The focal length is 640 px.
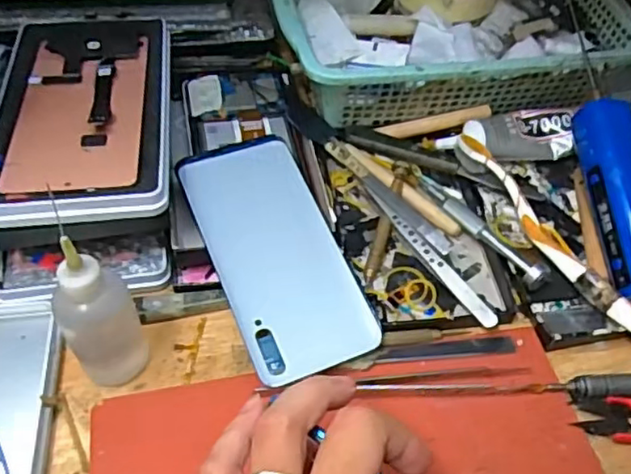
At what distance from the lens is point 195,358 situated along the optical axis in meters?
0.364

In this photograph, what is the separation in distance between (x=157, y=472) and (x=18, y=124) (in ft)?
0.687

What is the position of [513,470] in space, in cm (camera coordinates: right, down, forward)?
(10.1, 11.9, 32.2)

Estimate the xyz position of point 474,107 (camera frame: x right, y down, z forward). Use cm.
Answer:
(11.8, -9.6, 46.7)

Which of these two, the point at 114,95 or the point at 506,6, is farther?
the point at 506,6

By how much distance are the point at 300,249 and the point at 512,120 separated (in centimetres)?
18.7

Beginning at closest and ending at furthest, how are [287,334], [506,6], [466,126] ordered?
[287,334], [466,126], [506,6]

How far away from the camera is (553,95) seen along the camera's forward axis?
46.3cm

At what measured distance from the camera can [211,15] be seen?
0.466m

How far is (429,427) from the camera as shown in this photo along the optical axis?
33.7cm

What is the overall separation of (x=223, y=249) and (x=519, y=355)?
18.2cm

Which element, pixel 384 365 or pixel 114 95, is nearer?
pixel 384 365

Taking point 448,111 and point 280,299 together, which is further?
point 448,111

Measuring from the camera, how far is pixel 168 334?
37.3 cm

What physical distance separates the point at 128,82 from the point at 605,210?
1.018 feet

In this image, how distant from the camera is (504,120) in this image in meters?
0.449

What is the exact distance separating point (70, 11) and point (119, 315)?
0.241 metres

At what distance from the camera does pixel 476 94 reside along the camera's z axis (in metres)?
0.460

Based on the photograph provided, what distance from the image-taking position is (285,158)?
1.338 feet

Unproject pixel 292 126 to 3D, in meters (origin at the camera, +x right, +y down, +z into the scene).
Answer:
(-0.016, -0.077, 0.444)

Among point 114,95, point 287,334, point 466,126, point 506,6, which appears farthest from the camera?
point 506,6

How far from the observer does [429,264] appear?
39.2 cm

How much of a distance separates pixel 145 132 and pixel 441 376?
0.221 meters
